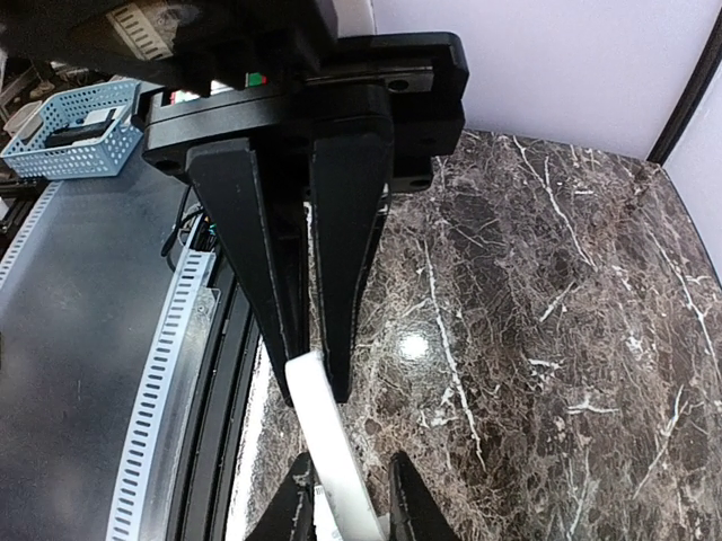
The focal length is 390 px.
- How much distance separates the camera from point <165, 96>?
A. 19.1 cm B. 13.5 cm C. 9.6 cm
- C
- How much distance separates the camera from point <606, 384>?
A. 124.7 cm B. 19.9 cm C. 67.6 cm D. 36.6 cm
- D
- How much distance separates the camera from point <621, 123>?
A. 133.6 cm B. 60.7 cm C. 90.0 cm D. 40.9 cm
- B
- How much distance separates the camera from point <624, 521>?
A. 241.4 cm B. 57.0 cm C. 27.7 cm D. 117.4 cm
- C
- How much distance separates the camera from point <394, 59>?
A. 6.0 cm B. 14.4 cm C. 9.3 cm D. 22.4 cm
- C
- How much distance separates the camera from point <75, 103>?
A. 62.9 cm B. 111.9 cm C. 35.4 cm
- A
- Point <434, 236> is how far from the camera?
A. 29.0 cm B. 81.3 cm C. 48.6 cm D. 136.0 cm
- C
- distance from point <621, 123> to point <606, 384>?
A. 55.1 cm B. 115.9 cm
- A
